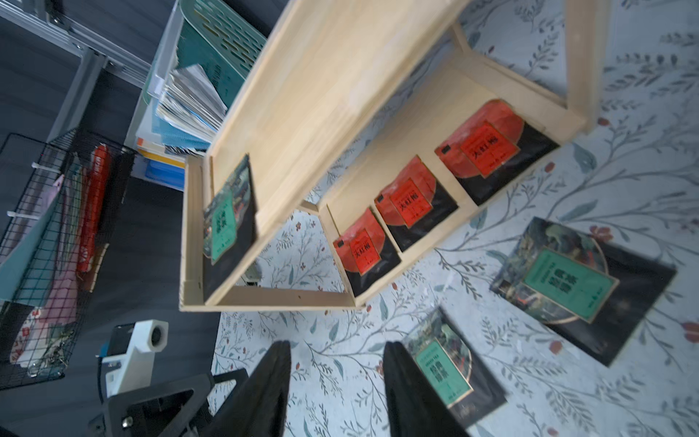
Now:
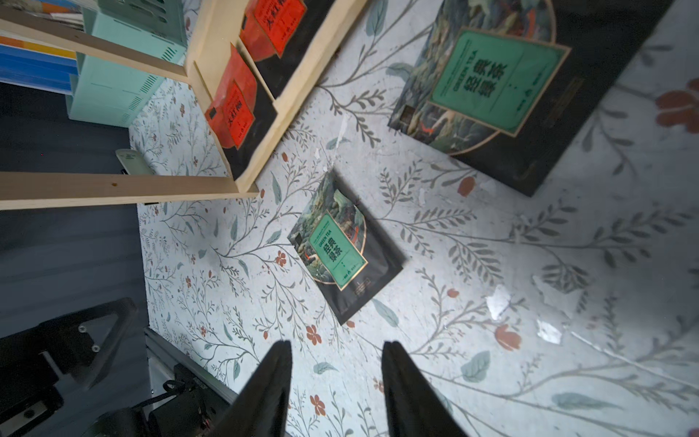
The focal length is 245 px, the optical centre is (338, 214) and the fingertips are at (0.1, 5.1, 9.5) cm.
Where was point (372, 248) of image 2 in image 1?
[477, 378]
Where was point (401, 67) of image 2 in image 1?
[498, 254]
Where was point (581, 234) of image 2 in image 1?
[652, 403]
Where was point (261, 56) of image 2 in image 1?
[392, 223]
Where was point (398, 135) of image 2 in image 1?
[497, 297]
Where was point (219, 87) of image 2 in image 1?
[349, 228]
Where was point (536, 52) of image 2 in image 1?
[596, 276]
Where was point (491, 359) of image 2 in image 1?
out of view
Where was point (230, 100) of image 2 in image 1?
[359, 240]
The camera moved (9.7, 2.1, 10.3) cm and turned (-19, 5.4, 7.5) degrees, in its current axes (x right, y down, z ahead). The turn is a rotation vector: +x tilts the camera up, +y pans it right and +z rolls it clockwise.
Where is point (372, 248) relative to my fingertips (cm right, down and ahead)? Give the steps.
Match in image 1: (477, 378)
Lens distortion: small
Without the rotation = (477, 378) rotated by (19, -5.4, -7.5) degrees = (444, 260)
Shift in x = 444 - 372 = 72 px
Pixels from centre = 444 - 338 = 106 px
Depth = (focal length * move right - pixels from centre * move ahead) / shift = (245 * 9.7 - 106 * 10.3) / 72 = (2376.5 - 1091.8) / 72 = 1284.7 / 72 = 17.8 cm
Right of the camera: about 2.5 cm
Down from the camera: about 2.3 cm
Offset = (right, down, depth) - fingertips = (2.5, 2.3, 17.8) - (0.1, 5.1, 9.5) = (2.4, -2.8, 8.3) cm
Is that point where the fingertips would close? no
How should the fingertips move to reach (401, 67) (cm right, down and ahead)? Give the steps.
Match in image 1: (498, 254)
Lens distortion: small, but non-square pixels can throw off triangulation
Depth: about 15.8 cm
Right of the camera: about 4.0 cm
Down from the camera: about -8.8 cm
Offset = (right, down, depth) - fingertips = (4.0, -8.8, 15.8) - (0.1, 5.1, 9.5) = (3.9, -13.9, 6.3) cm
Is that point where the fingertips would close? no
